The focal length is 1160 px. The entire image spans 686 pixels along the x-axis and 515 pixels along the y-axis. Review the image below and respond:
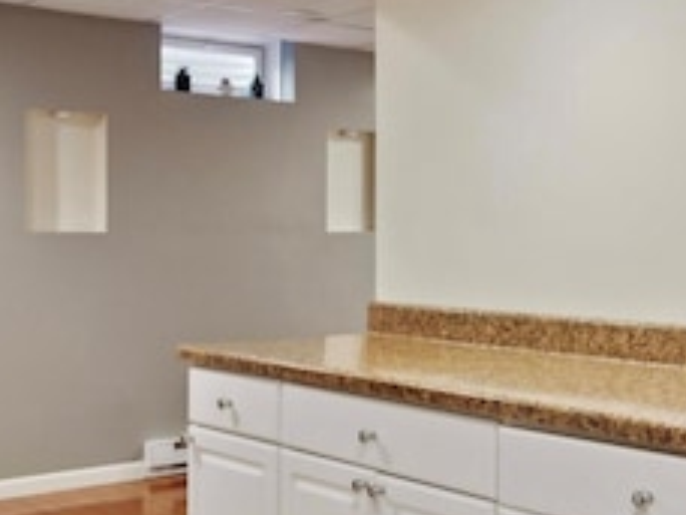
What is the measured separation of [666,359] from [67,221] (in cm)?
383

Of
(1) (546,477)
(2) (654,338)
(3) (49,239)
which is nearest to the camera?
(1) (546,477)

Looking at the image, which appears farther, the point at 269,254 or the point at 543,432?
the point at 269,254

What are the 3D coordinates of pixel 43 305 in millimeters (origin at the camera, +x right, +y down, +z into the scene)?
(-1335, 212, 5647)

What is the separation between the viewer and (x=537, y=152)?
3.02m

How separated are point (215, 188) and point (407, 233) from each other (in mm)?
2702

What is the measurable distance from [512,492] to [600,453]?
23 centimetres

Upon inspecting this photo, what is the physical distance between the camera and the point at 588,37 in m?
2.85

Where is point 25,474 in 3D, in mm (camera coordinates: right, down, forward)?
(-1401, 973, 5647)

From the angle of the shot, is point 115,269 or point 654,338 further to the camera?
point 115,269

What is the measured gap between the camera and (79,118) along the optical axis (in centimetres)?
580

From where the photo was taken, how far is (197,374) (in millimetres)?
3160

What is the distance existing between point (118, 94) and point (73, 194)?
53cm

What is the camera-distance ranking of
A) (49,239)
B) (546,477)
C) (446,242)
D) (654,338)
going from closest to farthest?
(546,477), (654,338), (446,242), (49,239)

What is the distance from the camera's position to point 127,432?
5.88 meters

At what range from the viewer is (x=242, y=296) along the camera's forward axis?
6151 millimetres

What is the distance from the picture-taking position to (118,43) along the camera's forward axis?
5.72 metres

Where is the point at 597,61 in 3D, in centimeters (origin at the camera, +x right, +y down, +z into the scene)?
(63, -49, 283)

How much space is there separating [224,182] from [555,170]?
3299 mm

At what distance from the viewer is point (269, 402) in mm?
2830

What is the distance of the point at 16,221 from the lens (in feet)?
18.3

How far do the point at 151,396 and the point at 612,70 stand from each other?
145 inches
